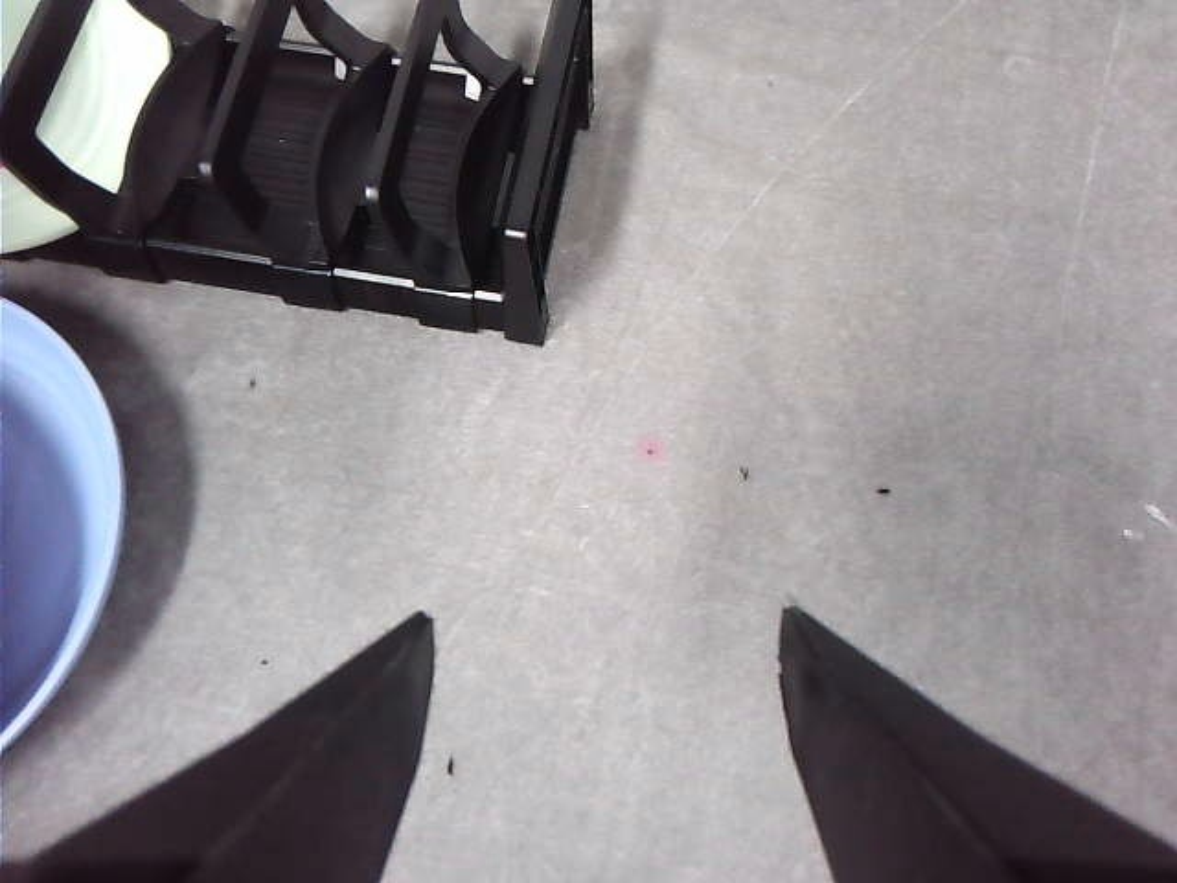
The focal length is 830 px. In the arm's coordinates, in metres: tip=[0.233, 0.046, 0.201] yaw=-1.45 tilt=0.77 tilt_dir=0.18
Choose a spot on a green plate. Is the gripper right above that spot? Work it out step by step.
Green plate: at (74, 111)
Going straight down, the gripper lands at: (630, 725)
Offset right in the image: about -0.213 m
Offset up in the image: about 0.219 m
Image right, in the arm's axes = (cos(yaw), sin(yaw)) = (cos(-1.45), sin(-1.45)) = (0.121, -0.993)
Image up, in the arm's axes = (-sin(yaw), cos(yaw)) = (0.993, 0.121)
Move = offset right * image right + offset up * image up = -0.213 * (0.121, -0.993) + 0.219 * (0.993, 0.121) = (0.192, 0.238) m
Goal = tip + move = (0.233, 0.046) + (0.192, 0.238) = (0.425, 0.284) m
Length of the move = sqrt(0.192^2 + 0.238^2) = 0.306 m
Lined up (within 0.02 m)? 0.306 >= 0.02, so no
